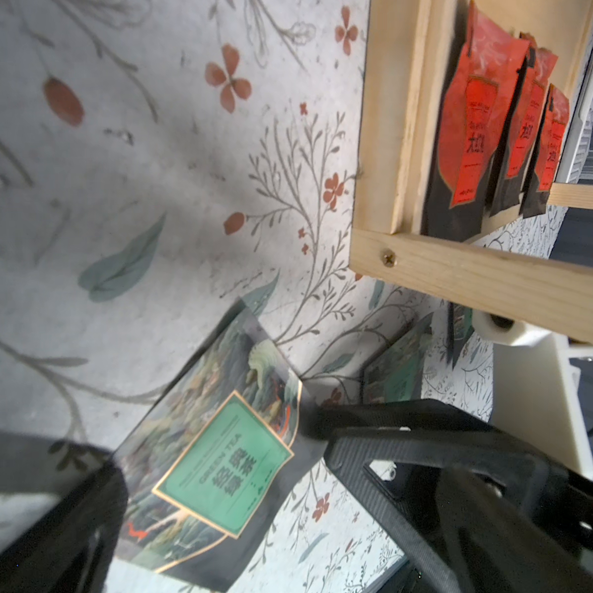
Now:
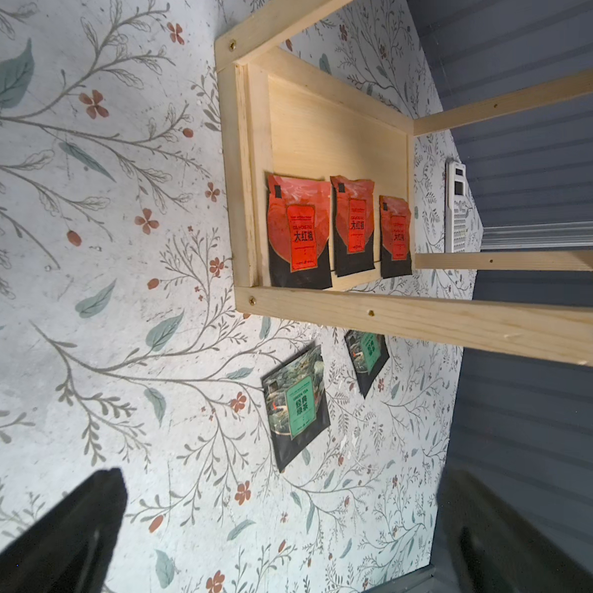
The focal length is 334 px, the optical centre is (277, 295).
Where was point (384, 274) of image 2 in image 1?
[522, 213]
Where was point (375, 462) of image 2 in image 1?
hidden
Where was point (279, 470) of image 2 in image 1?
hidden
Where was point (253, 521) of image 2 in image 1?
[327, 533]
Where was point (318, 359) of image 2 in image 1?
[426, 332]
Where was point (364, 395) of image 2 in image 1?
[450, 364]
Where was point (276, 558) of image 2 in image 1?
[342, 558]
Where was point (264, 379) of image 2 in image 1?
[366, 366]
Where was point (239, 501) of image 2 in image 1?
[316, 518]
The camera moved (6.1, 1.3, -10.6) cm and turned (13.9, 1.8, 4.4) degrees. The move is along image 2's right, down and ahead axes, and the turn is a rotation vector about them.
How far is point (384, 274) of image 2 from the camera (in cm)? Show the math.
In image 1: (522, 213)
Lens distortion: small
Without the rotation = (522, 213) rotated by (-13.9, -1.8, -4.4) degrees = (495, 279)
Shift in x = 495 - 384 = 111 px
Pixels from centre = 495 - 277 = 218 px
Depth = (focal length * move right - pixels from centre * move ahead) / shift = (334 * 6.1 - 218 * (-10.6)) / 111 = (2037.4 - (-2310.8)) / 111 = 4348.2 / 111 = 39.2 cm
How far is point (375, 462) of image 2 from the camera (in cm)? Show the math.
In image 1: hidden, so can't triangulate
Depth ≈ 45.9 cm
